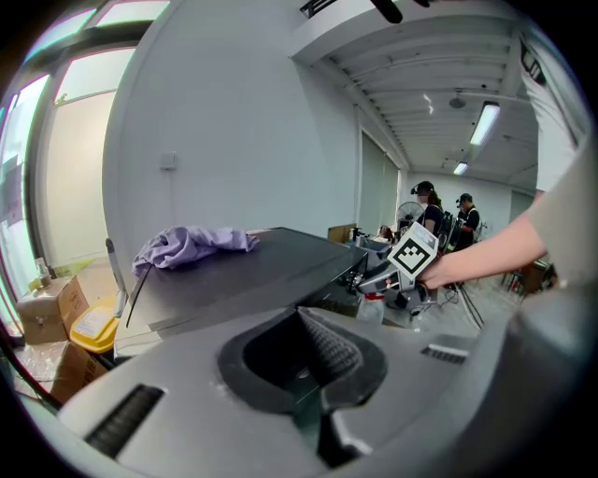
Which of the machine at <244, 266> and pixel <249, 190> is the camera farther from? Pixel <249, 190>
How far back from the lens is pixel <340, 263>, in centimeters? Around 33.4 centimeters
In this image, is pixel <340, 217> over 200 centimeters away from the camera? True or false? False
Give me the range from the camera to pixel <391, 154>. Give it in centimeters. Around 269.6 centimeters
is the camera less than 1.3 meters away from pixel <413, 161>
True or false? False
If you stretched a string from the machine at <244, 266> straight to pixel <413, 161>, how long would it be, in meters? Around 5.414 meters
